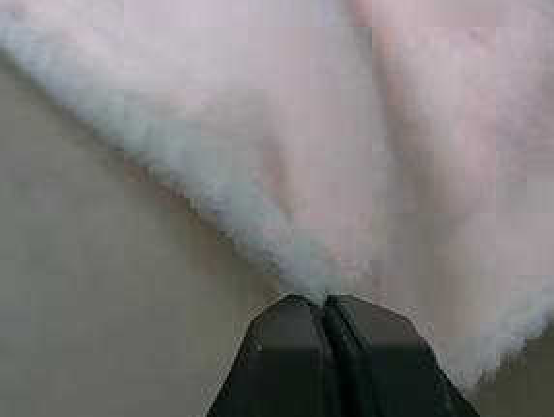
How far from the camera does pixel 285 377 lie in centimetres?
7.0

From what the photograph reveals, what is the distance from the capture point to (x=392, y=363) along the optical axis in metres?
0.073

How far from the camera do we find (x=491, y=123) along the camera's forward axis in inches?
6.27

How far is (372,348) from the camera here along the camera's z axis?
2.91 inches

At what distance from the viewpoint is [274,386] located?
0.069 metres

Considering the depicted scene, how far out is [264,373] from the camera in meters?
0.070

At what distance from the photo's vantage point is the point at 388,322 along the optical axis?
82 millimetres
